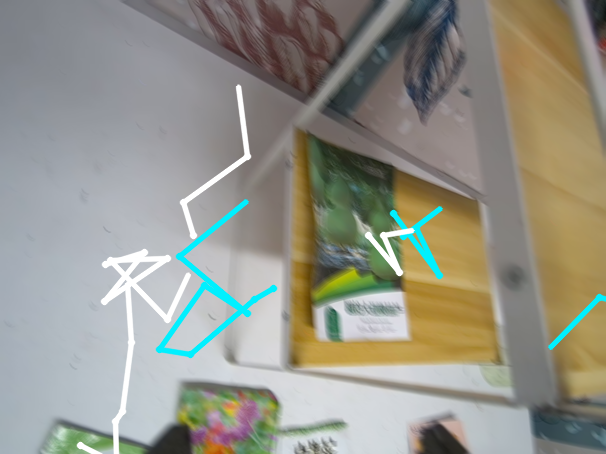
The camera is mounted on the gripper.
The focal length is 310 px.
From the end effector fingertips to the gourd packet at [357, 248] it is 8.3 inches.
